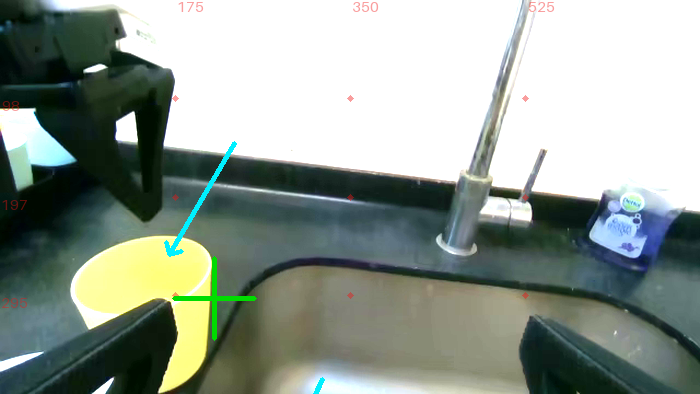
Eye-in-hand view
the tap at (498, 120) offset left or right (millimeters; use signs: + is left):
-147
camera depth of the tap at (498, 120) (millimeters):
363
